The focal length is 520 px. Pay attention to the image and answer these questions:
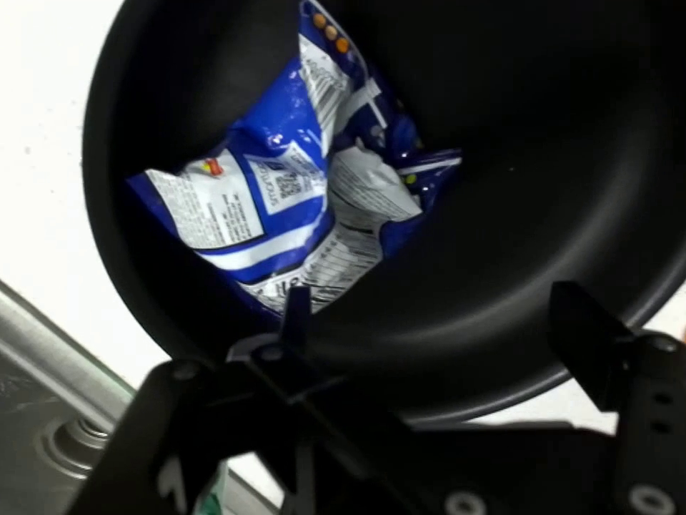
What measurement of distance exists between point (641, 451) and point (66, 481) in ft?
2.220

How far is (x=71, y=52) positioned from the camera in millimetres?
234

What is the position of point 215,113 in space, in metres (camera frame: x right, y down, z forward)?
(-0.061, -0.069, 0.249)

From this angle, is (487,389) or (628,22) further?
(487,389)

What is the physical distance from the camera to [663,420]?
85mm

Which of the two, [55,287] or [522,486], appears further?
[55,287]

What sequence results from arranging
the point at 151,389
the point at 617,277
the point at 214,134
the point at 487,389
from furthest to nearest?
1. the point at 487,389
2. the point at 617,277
3. the point at 214,134
4. the point at 151,389

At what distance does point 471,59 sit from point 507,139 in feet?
0.153

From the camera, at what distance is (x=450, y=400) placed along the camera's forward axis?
30.6cm

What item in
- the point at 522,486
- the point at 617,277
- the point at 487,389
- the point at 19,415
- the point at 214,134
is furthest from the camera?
the point at 19,415

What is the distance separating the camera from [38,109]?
0.812 ft

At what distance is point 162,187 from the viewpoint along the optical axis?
8.65 inches

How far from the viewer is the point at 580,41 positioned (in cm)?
24.3

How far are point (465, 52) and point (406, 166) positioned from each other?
2.33 inches

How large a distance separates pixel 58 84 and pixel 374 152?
152 mm

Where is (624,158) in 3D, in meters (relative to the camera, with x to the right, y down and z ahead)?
(0.146, -0.051, 0.273)

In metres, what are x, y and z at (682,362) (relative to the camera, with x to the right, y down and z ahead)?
(0.071, 0.022, 0.110)

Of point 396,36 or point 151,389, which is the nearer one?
point 151,389

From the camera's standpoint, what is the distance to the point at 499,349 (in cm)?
31.6

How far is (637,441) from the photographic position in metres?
0.081

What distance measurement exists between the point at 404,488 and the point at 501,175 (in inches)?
9.23

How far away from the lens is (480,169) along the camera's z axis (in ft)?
0.912

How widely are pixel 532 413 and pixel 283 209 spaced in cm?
28.1
